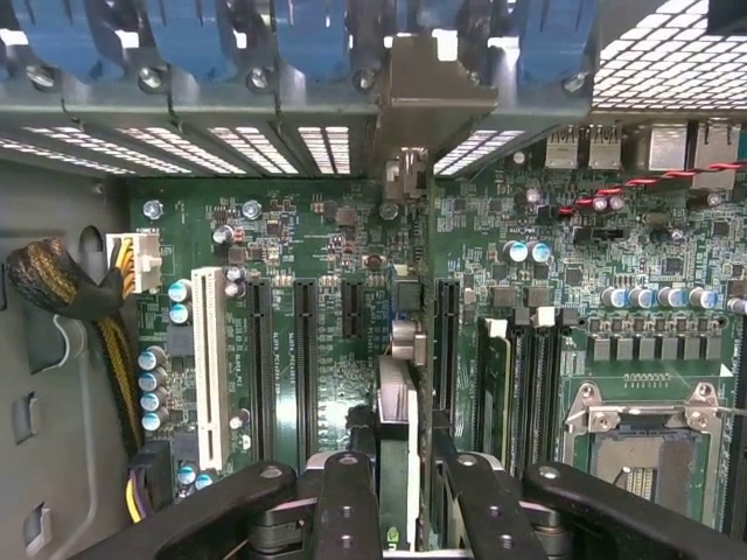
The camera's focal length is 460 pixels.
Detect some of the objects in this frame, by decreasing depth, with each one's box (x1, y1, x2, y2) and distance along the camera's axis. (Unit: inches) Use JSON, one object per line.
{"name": "green motherboard", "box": [131, 163, 747, 526], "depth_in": 8.2}
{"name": "black expansion slot", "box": [246, 279, 275, 460], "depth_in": 8.0}
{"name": "blue silver capacitor", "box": [195, 473, 214, 490], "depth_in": 8.0}
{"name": "blue silver capacitor", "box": [176, 464, 197, 487], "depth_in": 7.9}
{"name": "blue silver capacitor", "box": [657, 287, 689, 308], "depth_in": 7.9}
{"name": "black expansion slot", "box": [294, 280, 319, 467], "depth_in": 7.9}
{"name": "blue silver capacitor", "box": [601, 287, 628, 309], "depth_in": 7.8}
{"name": "blue silver capacitor", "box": [141, 407, 168, 432], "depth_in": 7.8}
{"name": "blue silver capacitor", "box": [140, 386, 168, 412], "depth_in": 7.7}
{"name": "blue silver capacitor", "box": [528, 242, 551, 264], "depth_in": 7.7}
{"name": "black expansion slot", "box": [433, 280, 460, 424], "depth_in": 7.7}
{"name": "blue silver capacitor", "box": [137, 345, 166, 371], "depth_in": 7.7}
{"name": "blue silver capacitor", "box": [138, 366, 167, 392], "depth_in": 7.7}
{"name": "blue silver capacitor", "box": [503, 240, 529, 264], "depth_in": 7.7}
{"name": "blue silver capacitor", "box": [169, 303, 191, 326], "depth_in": 7.6}
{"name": "white PCI slot", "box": [191, 267, 230, 470], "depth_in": 7.6}
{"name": "blue silver capacitor", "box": [168, 279, 191, 303], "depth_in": 7.5}
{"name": "black expansion slot", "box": [341, 280, 364, 338], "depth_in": 7.5}
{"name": "white power connector", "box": [106, 233, 162, 293], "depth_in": 7.1}

